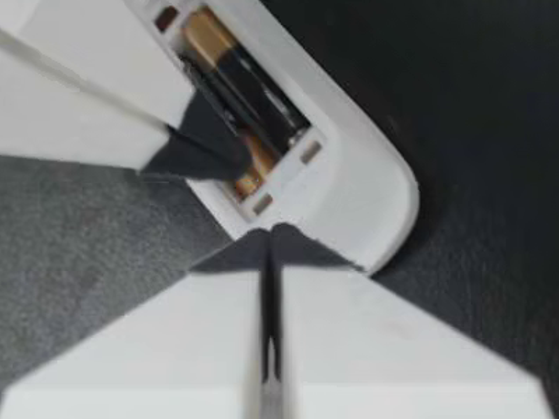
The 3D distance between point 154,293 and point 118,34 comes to 126 mm.
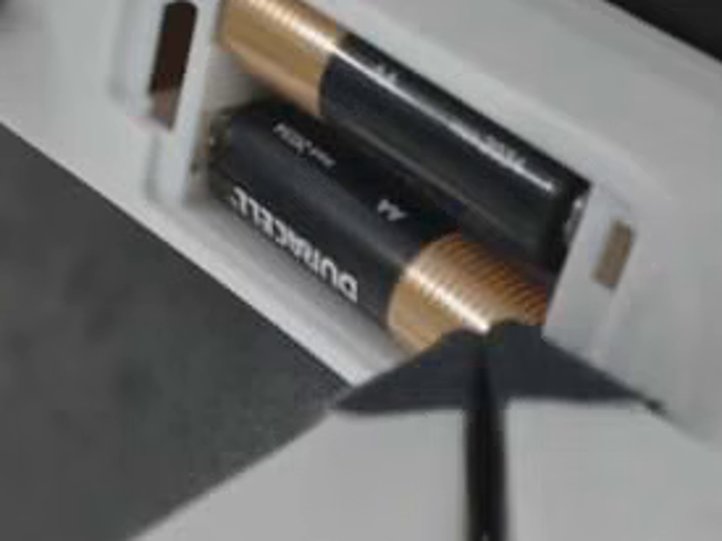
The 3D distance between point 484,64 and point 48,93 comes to 67 mm.
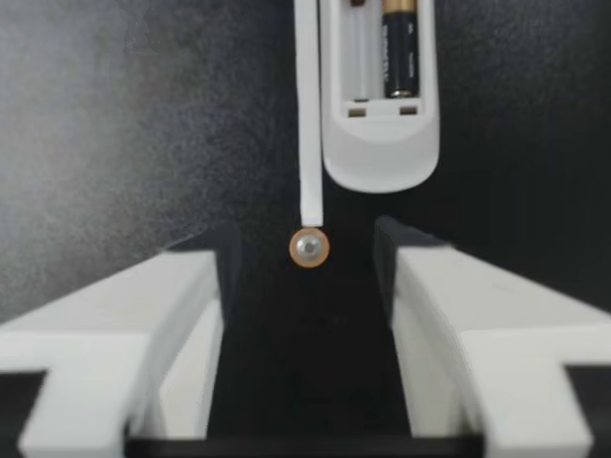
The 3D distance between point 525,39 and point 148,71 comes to 161 mm.
